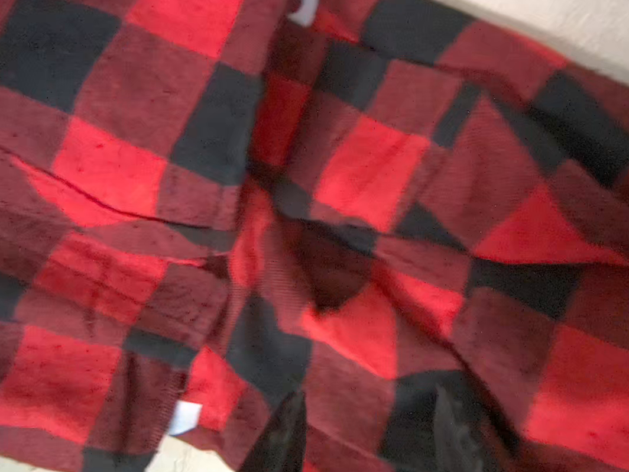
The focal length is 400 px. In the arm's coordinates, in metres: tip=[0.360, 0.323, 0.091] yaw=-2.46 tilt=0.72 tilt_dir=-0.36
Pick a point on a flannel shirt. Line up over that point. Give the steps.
Flannel shirt: pixel (158, 196)
Where the gripper would land: (430, 361)
Gap right in the image: about -0.086 m
Gap up in the image: about 0.056 m
Image right, in the arm's axes = (cos(yaw), sin(yaw)) = (cos(-2.46), sin(-2.46)) = (-0.777, -0.630)
Image up, in the arm's axes = (-sin(yaw), cos(yaw)) = (0.630, -0.777)
Move = gap right * image right + gap up * image up = -0.086 * (-0.777, -0.630) + 0.056 * (0.630, -0.777) = (0.102, 0.011) m
Goal = tip + move = (0.360, 0.323) + (0.102, 0.011) = (0.462, 0.334) m
Length of the move = sqrt(0.102^2 + 0.011^2) = 0.103 m
Lined up to begin with (within 0.02 m)? 0.103 >= 0.02, so no
